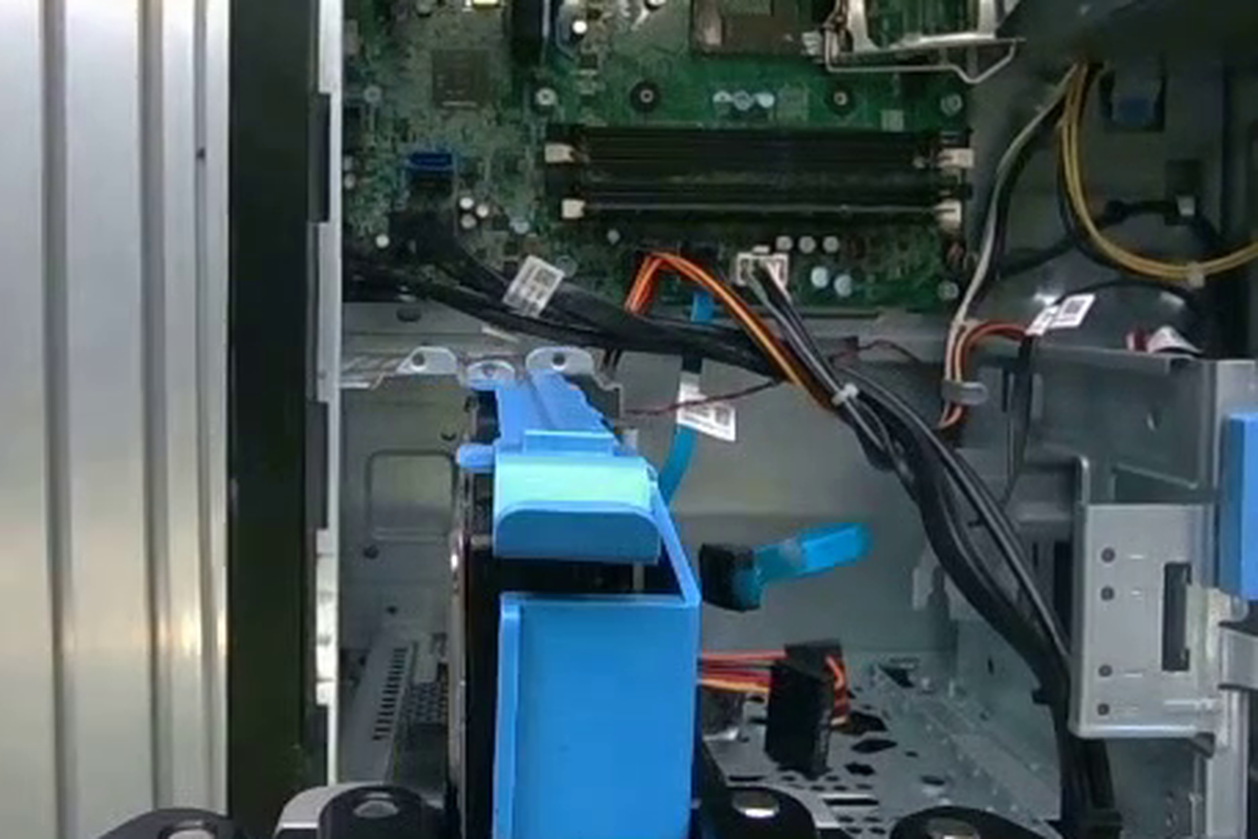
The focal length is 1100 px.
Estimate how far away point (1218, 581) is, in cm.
27.8
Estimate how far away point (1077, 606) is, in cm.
28.3
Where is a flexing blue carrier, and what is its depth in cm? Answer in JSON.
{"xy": [595, 727], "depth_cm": 11.1}
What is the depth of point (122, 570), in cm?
44.4
